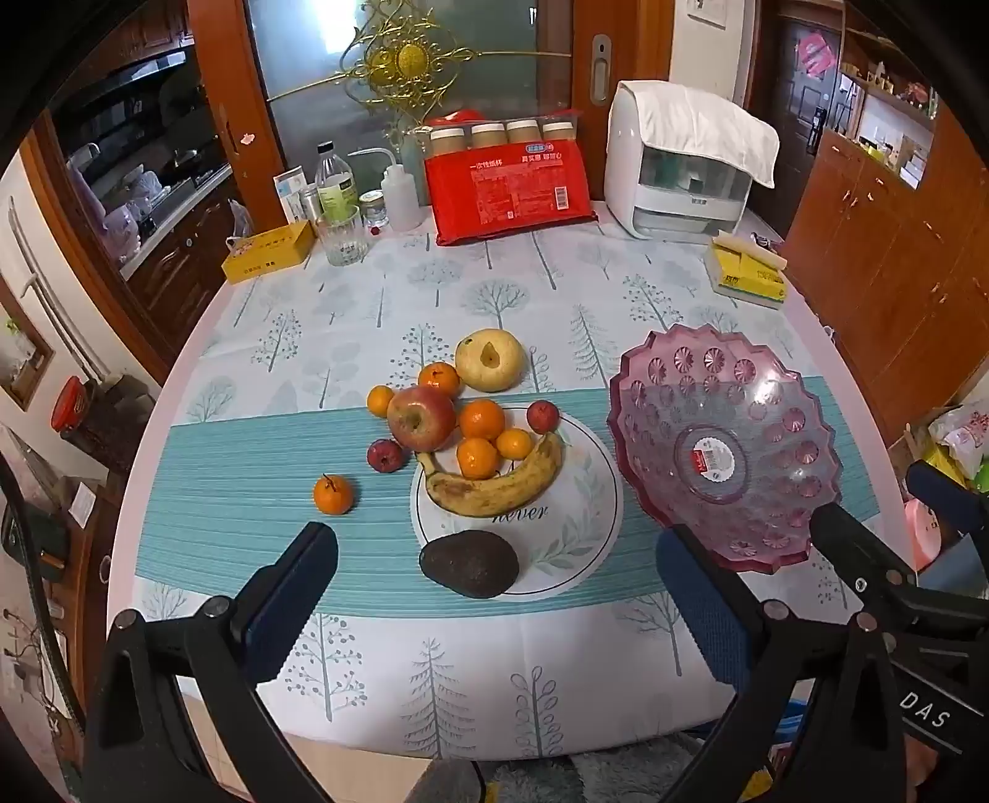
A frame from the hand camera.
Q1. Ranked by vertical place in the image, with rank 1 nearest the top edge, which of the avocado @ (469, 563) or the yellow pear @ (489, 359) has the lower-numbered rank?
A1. the yellow pear

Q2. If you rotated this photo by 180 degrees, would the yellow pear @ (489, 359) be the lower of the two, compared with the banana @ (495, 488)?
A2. yes

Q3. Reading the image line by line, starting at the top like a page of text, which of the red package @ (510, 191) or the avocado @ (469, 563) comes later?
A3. the avocado

